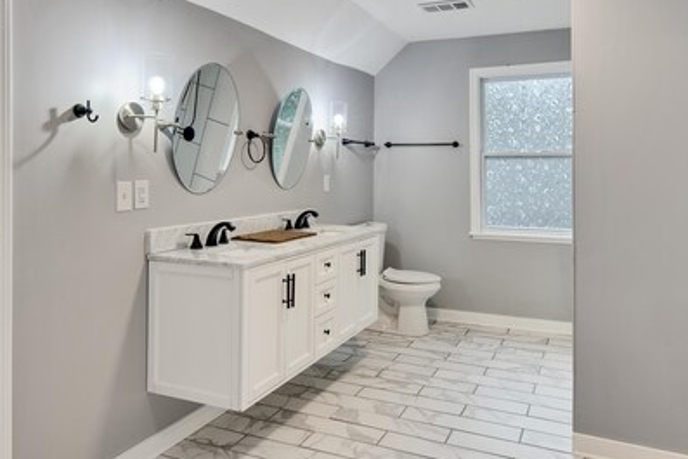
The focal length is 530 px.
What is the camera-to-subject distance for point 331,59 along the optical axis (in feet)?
13.2

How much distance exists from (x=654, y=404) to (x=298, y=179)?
246 centimetres

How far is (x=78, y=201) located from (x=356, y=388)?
1927mm

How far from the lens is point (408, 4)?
11.6 feet

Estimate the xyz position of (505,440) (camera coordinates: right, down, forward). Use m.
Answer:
(0.80, 1.04, 2.66)

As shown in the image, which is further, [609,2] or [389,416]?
[389,416]

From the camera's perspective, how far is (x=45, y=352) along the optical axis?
2.11 m

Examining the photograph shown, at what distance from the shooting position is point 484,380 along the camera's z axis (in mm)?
3384

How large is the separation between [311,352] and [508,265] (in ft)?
7.07

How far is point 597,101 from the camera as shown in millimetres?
2343

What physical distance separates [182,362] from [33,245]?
2.70 feet

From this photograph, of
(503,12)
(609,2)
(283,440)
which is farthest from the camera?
(503,12)

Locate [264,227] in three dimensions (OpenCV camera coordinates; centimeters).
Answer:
(-48, -2, 333)

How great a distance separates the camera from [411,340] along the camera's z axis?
13.7 ft

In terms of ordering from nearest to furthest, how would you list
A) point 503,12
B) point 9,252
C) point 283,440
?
point 9,252, point 283,440, point 503,12

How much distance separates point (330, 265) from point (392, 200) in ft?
6.03

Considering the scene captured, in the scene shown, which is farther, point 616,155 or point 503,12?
point 503,12

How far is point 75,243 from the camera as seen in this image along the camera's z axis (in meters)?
2.18

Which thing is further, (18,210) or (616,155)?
(616,155)

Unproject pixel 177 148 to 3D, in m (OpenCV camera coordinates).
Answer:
(-0.80, -0.40, 2.62)

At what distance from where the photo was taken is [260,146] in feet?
10.8

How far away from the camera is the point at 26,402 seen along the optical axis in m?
2.05

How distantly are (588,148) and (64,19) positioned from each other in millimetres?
2266
